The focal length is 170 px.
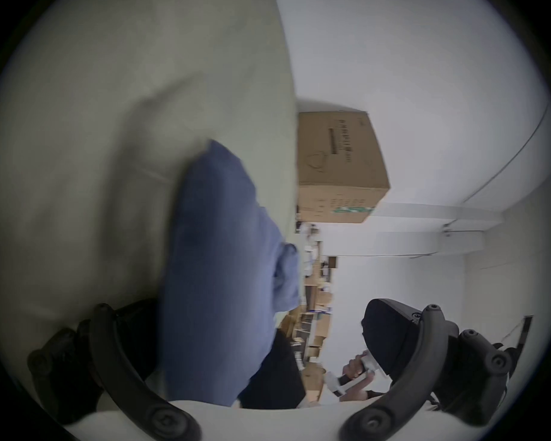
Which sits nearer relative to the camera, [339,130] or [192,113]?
[192,113]

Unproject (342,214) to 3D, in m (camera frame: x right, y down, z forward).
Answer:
(0.452, -0.037, 1.085)

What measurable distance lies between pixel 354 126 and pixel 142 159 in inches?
44.55

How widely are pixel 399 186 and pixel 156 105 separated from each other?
2.313m

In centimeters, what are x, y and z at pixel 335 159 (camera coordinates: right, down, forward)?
(31.8, -32.0, 82.3)

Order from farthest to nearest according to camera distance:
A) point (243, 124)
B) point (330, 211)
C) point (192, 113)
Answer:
point (330, 211)
point (243, 124)
point (192, 113)

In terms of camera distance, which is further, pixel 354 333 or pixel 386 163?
pixel 354 333

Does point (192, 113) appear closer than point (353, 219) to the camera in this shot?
Yes

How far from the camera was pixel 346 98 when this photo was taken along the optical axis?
33.33 inches

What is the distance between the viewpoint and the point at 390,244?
3.200 meters

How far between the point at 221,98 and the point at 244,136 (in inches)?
2.51

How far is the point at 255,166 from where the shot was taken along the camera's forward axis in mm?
243

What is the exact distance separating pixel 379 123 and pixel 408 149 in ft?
1.495

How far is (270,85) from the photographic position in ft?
0.990

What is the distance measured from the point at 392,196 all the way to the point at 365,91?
1.659 meters

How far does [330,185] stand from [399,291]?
381.4 cm

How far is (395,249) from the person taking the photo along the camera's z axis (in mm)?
3142

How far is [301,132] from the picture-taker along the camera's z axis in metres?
0.938

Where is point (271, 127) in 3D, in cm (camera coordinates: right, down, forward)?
(-0.8, -19.6, 32.3)

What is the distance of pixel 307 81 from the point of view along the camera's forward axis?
2.556 ft

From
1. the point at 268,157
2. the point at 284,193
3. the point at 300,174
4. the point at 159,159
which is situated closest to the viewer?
the point at 159,159

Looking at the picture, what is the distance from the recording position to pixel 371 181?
0.741m

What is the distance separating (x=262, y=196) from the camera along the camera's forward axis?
0.279m
